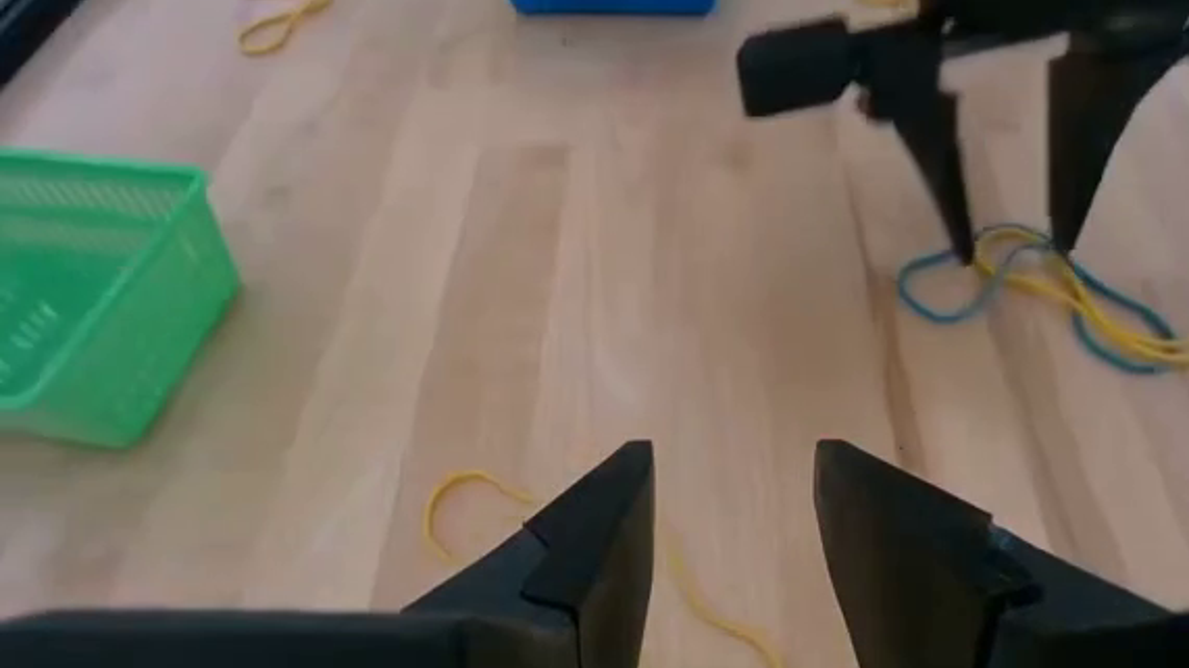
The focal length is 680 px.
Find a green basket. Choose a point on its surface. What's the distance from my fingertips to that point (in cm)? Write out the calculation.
Where the fingertips would meet: at (734, 482), depth ≈ 11.0 cm
Green basket: at (90, 200), depth ≈ 28.6 cm
Forward = object depth - fingertip depth = 28.6 - 11.0 = 17.6 cm
Right of the fingertips ≈ -25.9 cm
Down from the fingertips ≈ -8.9 cm
Distance = sqrt(forward^2 + right^2 + down^2) = sqrt(17.6^2 + (-25.9)^2 + (-8.9)^2) = 32.6 cm
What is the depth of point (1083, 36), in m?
0.226
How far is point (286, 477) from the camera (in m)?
0.255
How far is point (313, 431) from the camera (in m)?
0.266
